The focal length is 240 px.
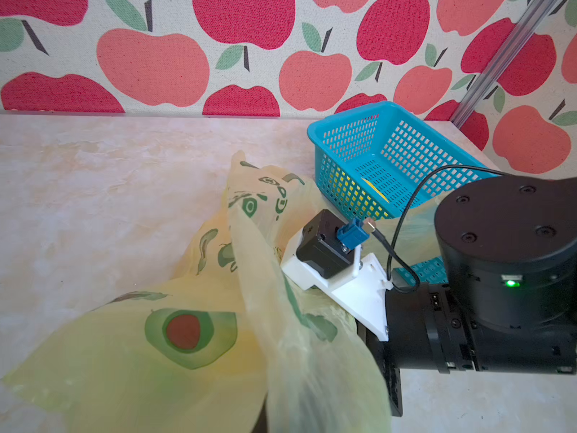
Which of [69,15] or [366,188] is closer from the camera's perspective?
[366,188]

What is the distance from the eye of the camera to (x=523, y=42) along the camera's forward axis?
0.610 metres

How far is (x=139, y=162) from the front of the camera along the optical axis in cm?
41.6

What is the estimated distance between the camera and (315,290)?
163mm

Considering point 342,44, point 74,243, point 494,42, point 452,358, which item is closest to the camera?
point 452,358

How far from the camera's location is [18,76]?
16.64 inches

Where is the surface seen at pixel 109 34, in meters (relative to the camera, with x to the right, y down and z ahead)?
(-0.302, -0.290, 0.414)

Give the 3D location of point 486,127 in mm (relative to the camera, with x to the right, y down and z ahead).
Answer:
(609, -256, 721)

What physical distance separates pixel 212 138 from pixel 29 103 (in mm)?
328

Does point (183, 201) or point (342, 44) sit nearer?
point (183, 201)

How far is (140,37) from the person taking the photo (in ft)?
1.401

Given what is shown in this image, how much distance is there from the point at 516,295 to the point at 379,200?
0.715ft

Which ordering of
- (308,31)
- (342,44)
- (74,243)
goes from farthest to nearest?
1. (342,44)
2. (308,31)
3. (74,243)

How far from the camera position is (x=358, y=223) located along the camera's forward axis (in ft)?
0.524

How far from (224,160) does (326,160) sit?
20.0cm

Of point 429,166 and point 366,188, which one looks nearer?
point 366,188

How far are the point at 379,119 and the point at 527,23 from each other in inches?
19.72

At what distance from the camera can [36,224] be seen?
12.67 inches

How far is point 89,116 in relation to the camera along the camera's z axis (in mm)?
459

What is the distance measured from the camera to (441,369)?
15.9 cm

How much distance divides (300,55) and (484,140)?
628mm

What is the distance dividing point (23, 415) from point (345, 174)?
402 millimetres

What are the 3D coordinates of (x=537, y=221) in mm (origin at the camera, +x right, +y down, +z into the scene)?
(116, 2, 109)
